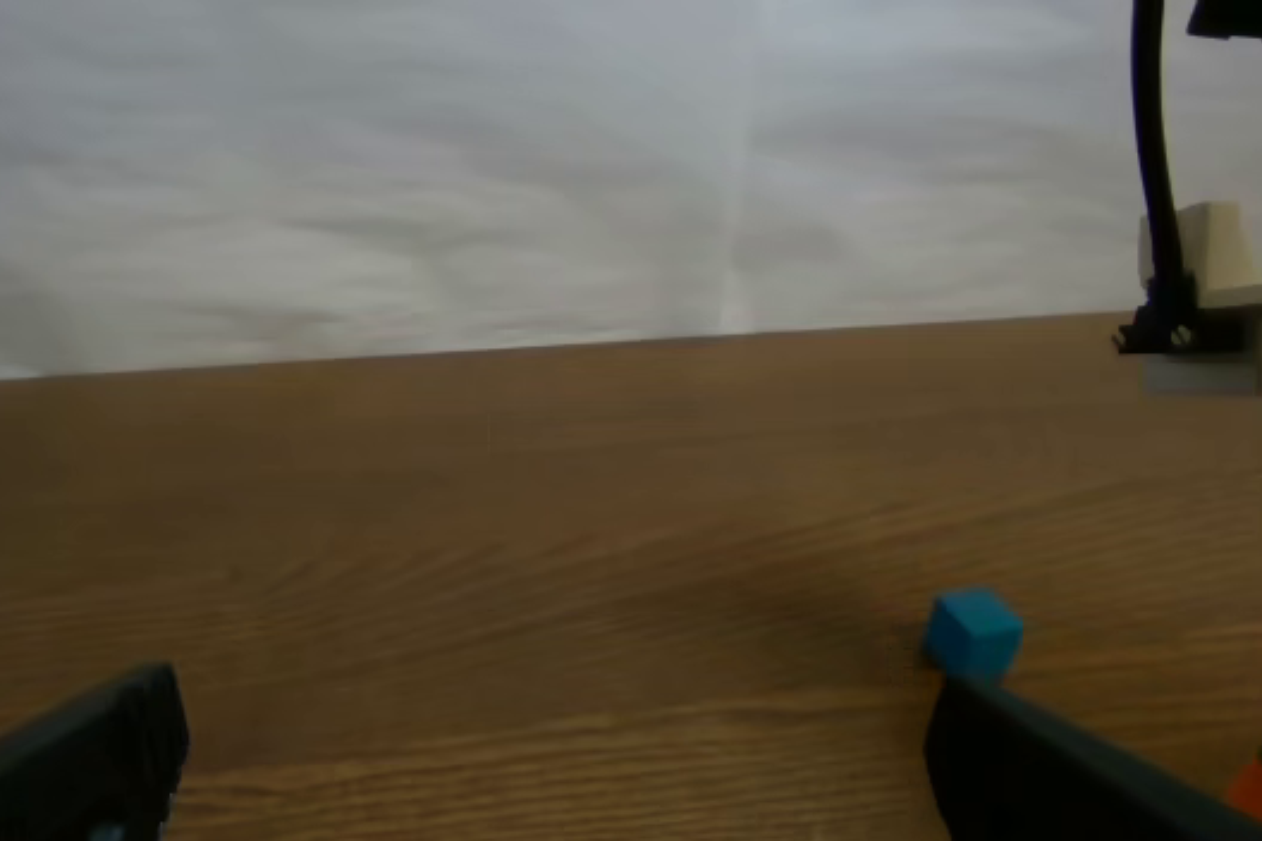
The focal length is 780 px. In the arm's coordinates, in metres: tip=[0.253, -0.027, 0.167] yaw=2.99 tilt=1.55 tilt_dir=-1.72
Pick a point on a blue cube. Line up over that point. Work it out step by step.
Blue cube: at (971, 631)
Where the gripper would land: below the image
Gap right in the image ~ 0.168 m
Gap up in the image ~ 0.190 m
Image right, in the arm's axes = (cos(yaw), sin(yaw)) = (cos(2.99), sin(2.99)) = (-0.989, 0.151)
Image up, in the arm's axes = (-sin(yaw), cos(yaw)) = (-0.151, -0.989)
Move = gap right * image right + gap up * image up = 0.168 * (-0.989, 0.151) + 0.190 * (-0.151, -0.989) = (-0.195, -0.163) m
Target = tip + move = (0.253, -0.027) + (-0.195, -0.163) = (0.058, -0.190) m
Length of the move = sqrt((-0.195)**2 + (-0.163)**2) = 0.254 m
Lined up to begin with (within 0.02 m)? 0.254 >= 0.02, so no
